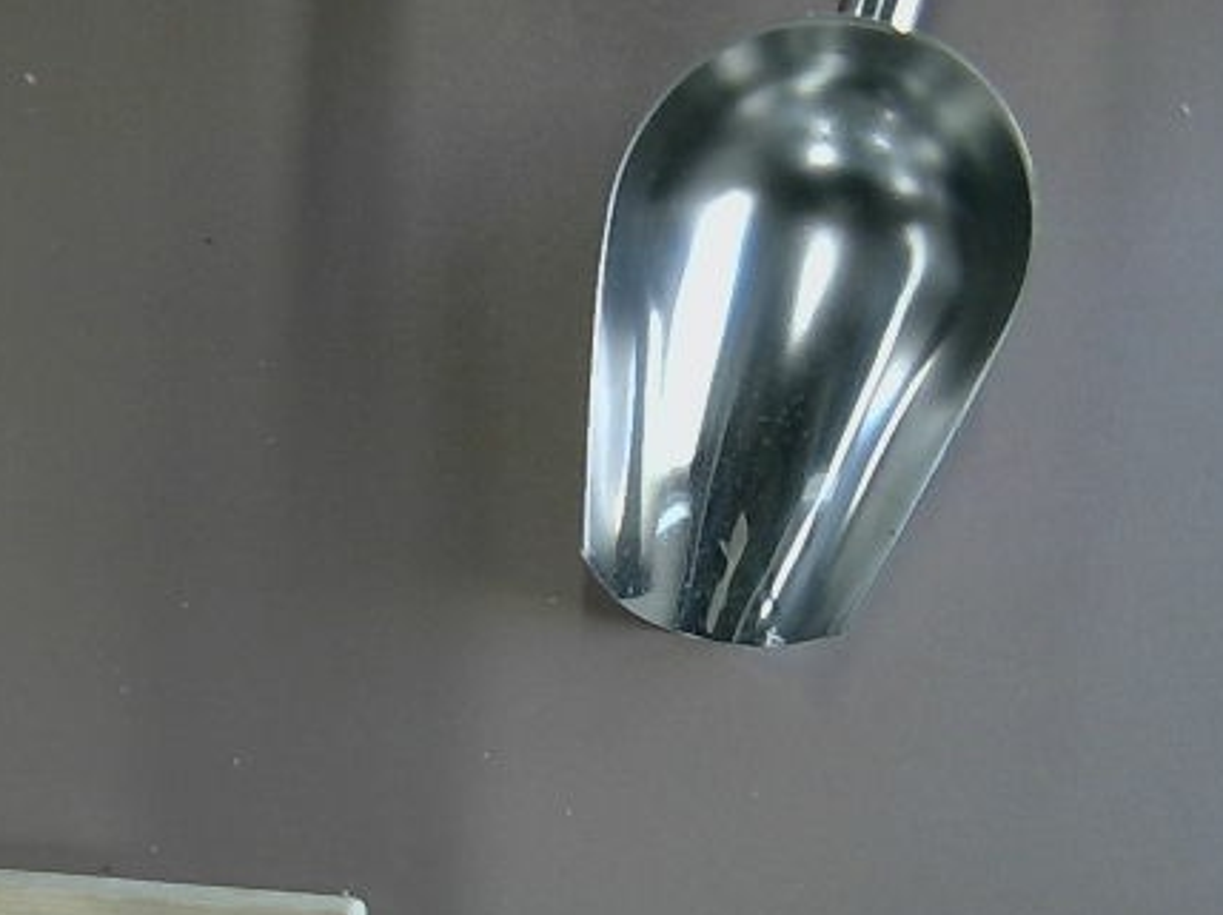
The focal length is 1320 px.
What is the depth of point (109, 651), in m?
0.35
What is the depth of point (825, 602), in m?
0.33
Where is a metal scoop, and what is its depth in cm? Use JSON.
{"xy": [808, 334], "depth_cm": 31.6}
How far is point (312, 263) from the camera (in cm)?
34.6
